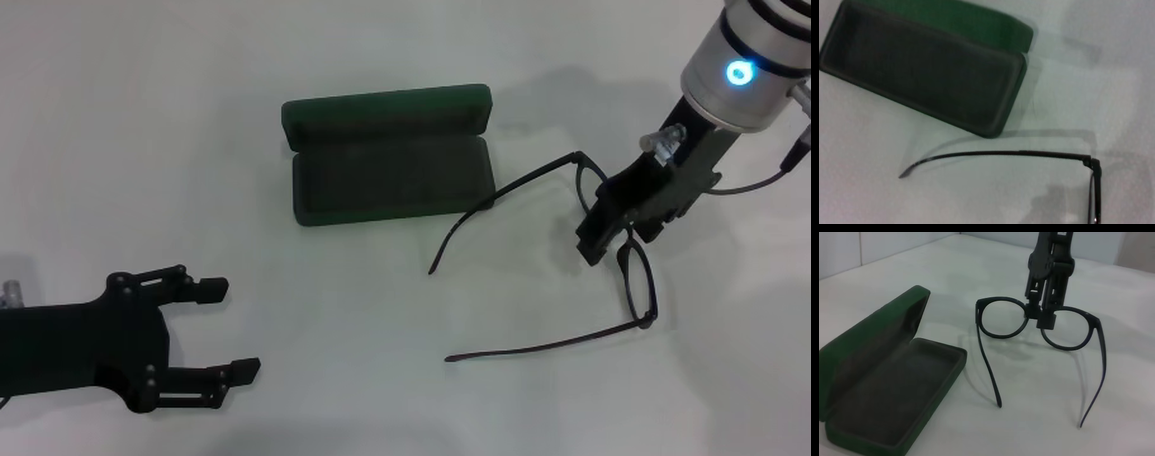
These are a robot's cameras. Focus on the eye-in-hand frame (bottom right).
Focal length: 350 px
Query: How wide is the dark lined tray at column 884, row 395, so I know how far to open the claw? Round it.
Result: The dark lined tray at column 884, row 395: about 10 cm.
